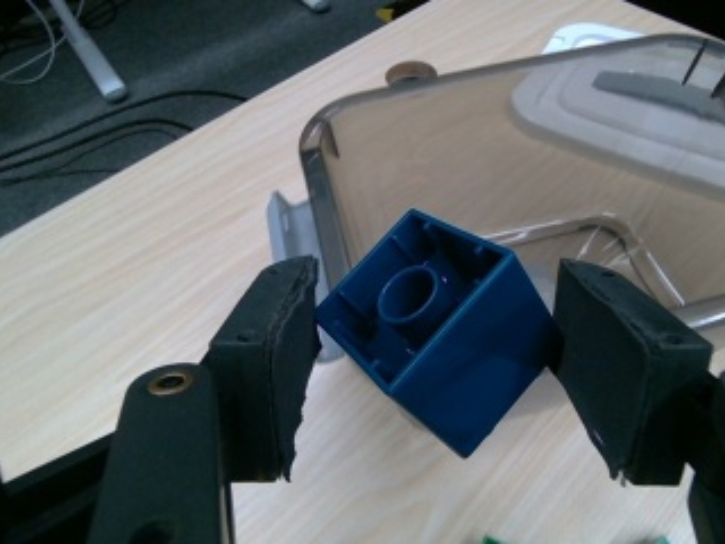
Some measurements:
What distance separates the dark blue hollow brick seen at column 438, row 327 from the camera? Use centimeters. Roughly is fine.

Roughly 9 cm.

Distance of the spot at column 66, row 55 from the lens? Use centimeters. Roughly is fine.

Maybe 170 cm.

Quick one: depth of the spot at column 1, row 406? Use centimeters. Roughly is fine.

32 cm, roughly.

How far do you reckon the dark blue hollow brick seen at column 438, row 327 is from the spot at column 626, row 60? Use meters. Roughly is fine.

Around 0.25 m.

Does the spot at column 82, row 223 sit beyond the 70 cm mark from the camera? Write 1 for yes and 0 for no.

0

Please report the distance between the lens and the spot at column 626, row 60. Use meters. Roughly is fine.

Close to 0.26 m.

